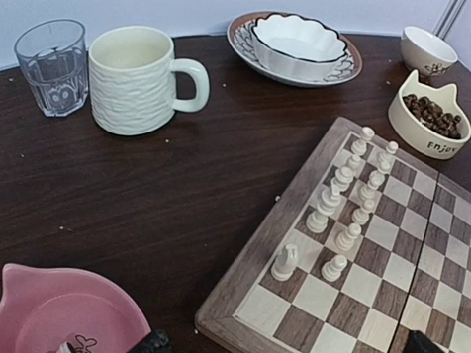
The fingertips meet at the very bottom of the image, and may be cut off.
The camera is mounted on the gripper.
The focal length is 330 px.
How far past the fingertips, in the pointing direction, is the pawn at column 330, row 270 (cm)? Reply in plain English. Looking down the gripper's axis, the fingertips are behind the pawn at column 330, row 270 by 14.0 centimeters.
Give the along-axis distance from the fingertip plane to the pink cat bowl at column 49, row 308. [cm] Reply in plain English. Along where the gripper points, the separation between its tips and the pink cat bowl at column 49, row 308 is 7.7 centimeters.
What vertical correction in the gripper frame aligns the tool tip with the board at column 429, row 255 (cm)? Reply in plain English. In gripper coordinates, the vertical correction needed to align with the board at column 429, row 255 is 10.6 centimeters down.
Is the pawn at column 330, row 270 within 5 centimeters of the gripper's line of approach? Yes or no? No.
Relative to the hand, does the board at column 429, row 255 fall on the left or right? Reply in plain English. To grasp the board at column 429, row 255, the jaws have to slide right.
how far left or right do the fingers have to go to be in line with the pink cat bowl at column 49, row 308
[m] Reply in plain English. Compared with the fingertips, the pink cat bowl at column 49, row 308 sits off to the side by 0.183 meters left.
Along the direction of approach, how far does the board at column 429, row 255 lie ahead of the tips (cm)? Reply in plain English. The gripper's remaining advance to be level with the board at column 429, row 255 is 18.1 centimeters.
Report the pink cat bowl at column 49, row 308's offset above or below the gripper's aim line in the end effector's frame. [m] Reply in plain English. The up/down move of the end effector in its own frame that lines it up with the pink cat bowl at column 49, row 308 is 0.087 meters down.
